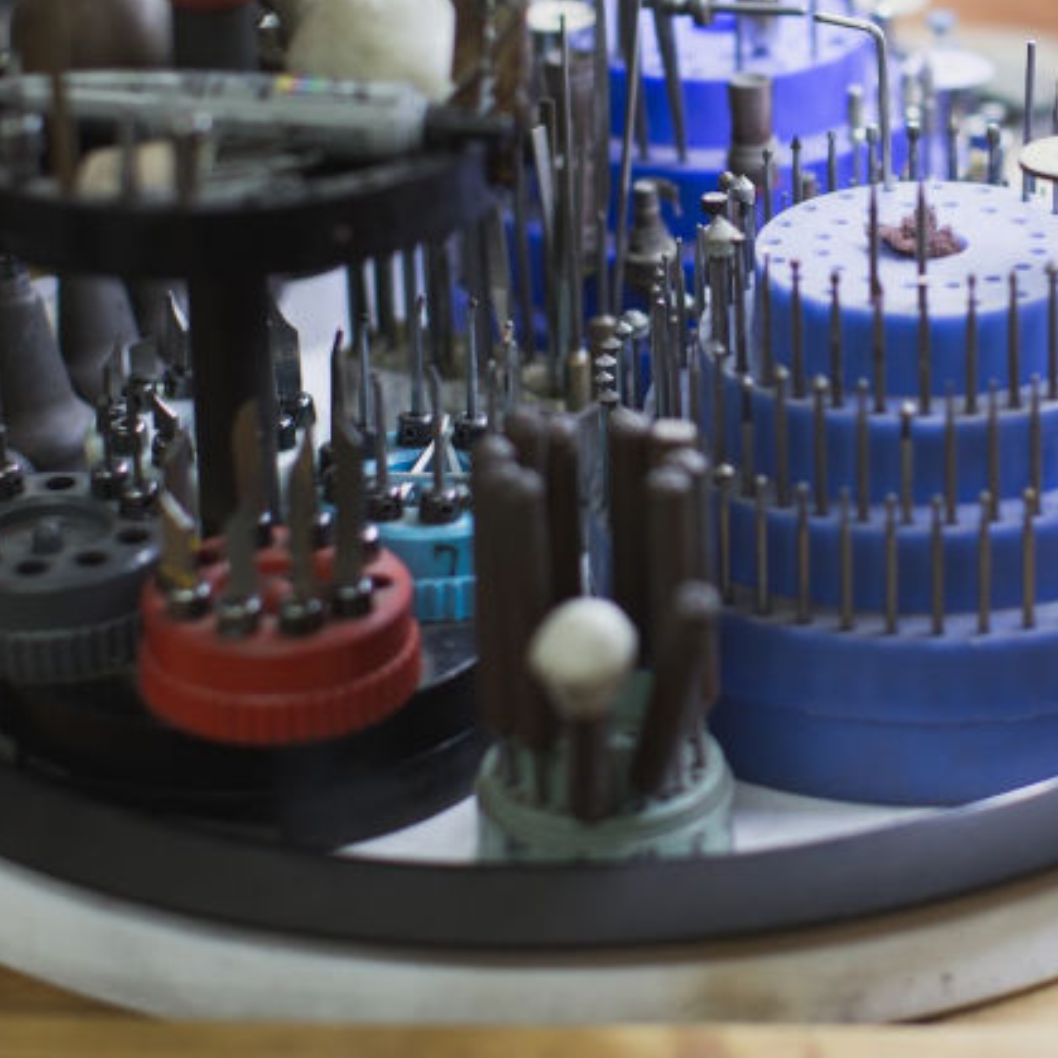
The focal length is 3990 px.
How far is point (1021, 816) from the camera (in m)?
0.800
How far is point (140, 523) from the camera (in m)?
0.829
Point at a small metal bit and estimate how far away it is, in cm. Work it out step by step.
Location: (1028, 109)
Opposite edges: (1026, 200), (1031, 39)
Apparent size = √((1031 - 1026)² + (200 - 39)²) = 161 px
True size ≈ 3.7 cm
Distance = focal length · true size / apparent size = 3990 · 3.7 / 161 = 91.7 cm
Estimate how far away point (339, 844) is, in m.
0.800
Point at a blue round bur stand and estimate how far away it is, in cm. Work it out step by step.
Location: (1013, 521)
Opposite edges: (927, 183), (993, 794)
Apparent size = √((993 - 927)² + (794 - 183)²) = 615 px
True size ≈ 12.7 cm
Distance = focal length · true size / apparent size = 3990 · 12.7 / 615 = 82.4 cm
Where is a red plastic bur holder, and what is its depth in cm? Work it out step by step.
Location: (281, 660)
Opposite edges: (140, 672), (417, 647)
Apparent size = √((417 - 140)² + (672 - 647)²) = 278 px
True size ≈ 5.5 cm
Distance = focal length · true size / apparent size = 3990 · 5.5 / 278 = 78.9 cm
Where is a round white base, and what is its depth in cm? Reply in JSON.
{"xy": [607, 978], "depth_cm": 77.5}
